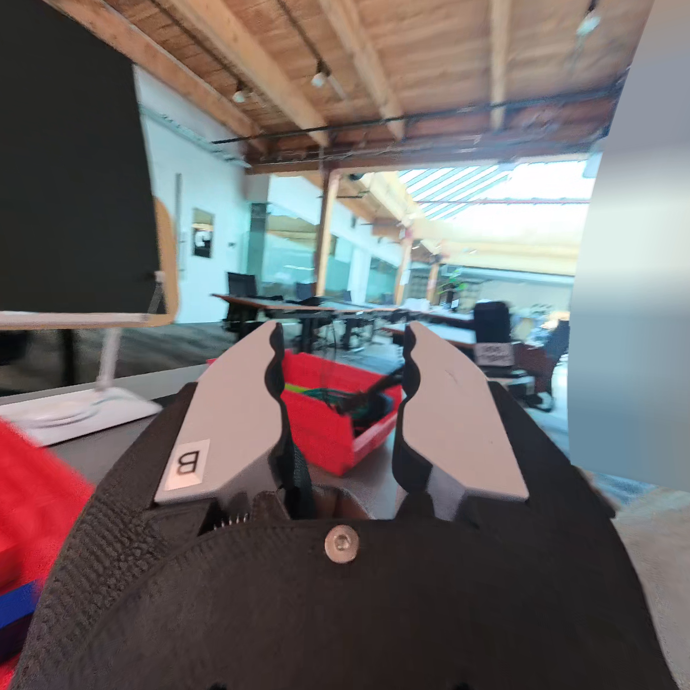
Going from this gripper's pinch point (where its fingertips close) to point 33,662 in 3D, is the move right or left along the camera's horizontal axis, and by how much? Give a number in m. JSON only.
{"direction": "left", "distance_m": 0.043}

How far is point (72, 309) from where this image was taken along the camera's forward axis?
402 mm

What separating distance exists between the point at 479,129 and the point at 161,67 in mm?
4028

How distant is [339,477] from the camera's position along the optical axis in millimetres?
395

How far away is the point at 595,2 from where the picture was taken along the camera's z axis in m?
2.154

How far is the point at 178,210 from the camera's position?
465.8 cm

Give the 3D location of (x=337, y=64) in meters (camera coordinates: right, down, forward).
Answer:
(-0.088, -3.188, 3.294)

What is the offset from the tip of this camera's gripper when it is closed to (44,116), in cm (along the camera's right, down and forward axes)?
(-40.6, -29.9, 24.8)

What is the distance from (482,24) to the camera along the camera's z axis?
2579 millimetres

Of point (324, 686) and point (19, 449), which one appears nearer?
point (324, 686)

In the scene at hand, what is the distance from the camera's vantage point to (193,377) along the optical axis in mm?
688

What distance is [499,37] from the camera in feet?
7.859

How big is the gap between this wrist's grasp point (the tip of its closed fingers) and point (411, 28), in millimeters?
3989

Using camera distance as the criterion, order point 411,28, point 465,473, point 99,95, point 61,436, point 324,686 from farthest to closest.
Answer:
point 411,28
point 99,95
point 61,436
point 465,473
point 324,686

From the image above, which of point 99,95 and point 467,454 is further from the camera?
point 99,95

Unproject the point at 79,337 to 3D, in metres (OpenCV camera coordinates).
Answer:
(-3.042, -0.084, 3.314)

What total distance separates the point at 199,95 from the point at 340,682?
5617mm

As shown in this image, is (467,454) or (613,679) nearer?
(613,679)

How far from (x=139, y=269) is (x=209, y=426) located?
528 mm

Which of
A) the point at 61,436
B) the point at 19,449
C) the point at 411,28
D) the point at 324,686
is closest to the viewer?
the point at 324,686

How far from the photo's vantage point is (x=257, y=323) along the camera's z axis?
336.4 centimetres

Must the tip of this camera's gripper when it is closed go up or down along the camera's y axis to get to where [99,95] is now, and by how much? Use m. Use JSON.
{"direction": "up", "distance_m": 0.379}

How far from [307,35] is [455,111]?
1.770 meters

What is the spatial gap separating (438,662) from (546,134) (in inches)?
190.12

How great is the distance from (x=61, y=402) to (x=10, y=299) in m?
0.194

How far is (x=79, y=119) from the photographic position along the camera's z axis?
0.426 metres

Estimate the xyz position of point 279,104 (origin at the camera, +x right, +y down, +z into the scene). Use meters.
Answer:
(-0.826, -3.047, 3.666)
